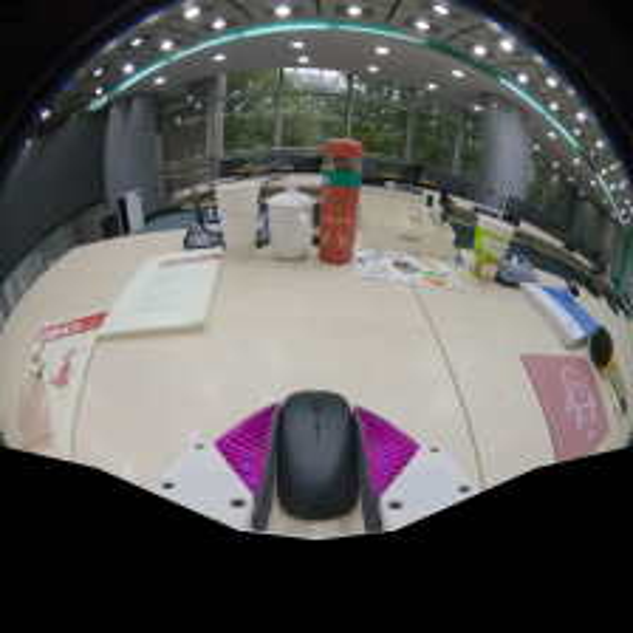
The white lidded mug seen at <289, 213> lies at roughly 37.8 cm from the camera.
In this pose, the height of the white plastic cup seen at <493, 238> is 12.7 cm.
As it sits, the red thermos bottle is 21.3 cm tall.
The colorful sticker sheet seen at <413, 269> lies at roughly 44.6 cm from the camera.
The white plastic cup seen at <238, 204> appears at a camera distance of 37.6 cm.
